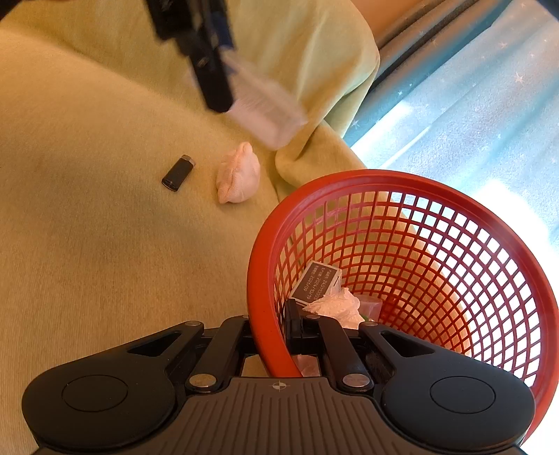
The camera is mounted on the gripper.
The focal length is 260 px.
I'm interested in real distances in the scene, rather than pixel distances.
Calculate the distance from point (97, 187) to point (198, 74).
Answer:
About 17.5 cm.
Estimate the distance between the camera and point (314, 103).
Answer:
Roughly 56.8 cm.
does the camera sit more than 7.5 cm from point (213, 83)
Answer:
yes
